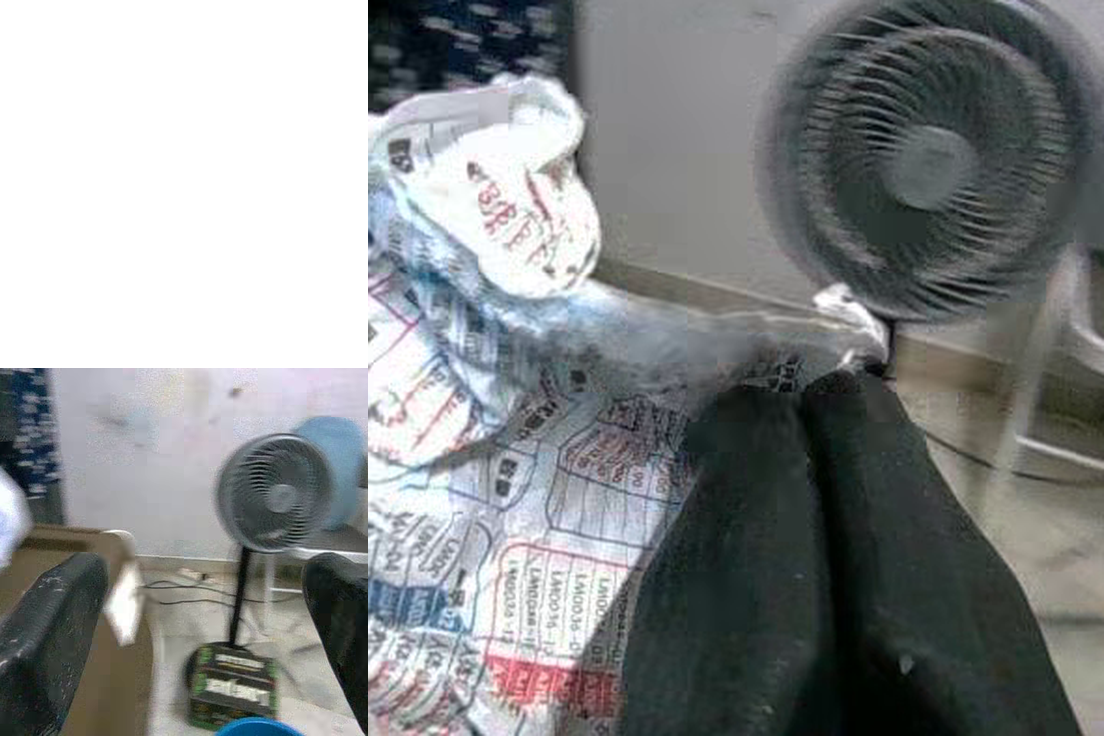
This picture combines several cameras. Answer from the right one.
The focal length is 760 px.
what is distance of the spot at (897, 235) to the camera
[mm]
It's 608 millimeters away.
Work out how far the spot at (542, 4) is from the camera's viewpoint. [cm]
The spot at (542, 4) sits about 109.9 centimeters away.
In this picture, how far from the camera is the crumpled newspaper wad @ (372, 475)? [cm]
Roughly 10.4 centimeters from the viewpoint.
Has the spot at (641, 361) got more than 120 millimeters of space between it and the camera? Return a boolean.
False
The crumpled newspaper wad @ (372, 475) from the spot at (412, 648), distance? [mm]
It's about 24 millimeters.
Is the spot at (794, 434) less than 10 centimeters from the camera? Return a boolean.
True
